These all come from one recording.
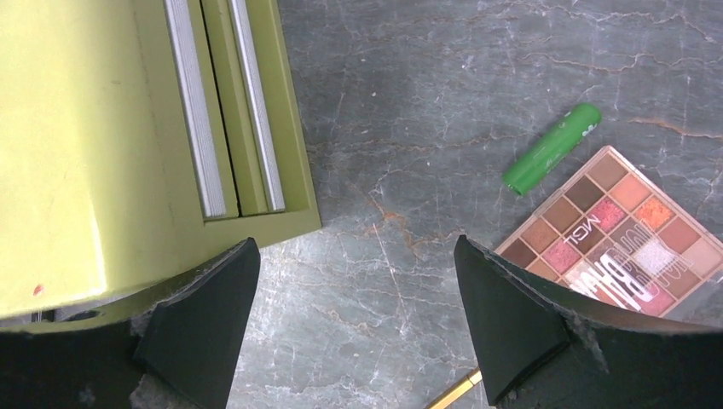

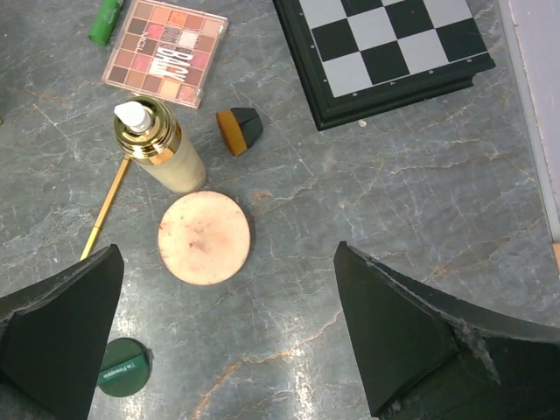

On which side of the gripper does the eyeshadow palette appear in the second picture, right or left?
left
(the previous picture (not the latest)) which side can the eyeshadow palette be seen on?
right
